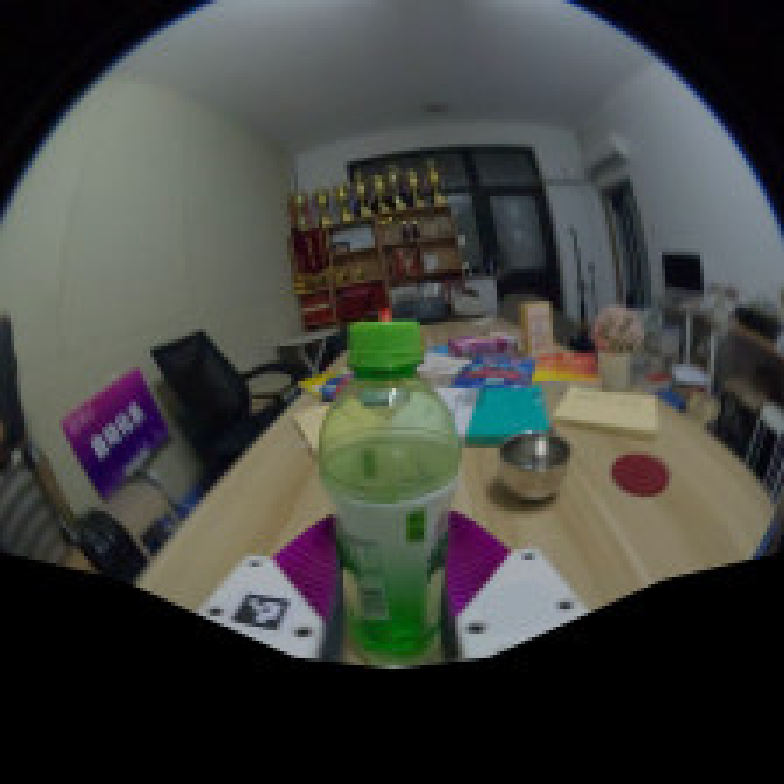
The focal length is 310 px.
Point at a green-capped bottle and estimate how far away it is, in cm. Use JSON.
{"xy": [386, 446], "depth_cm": 9.0}
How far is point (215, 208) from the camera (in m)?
1.62
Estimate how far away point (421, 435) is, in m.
0.09
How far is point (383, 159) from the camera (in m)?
2.54
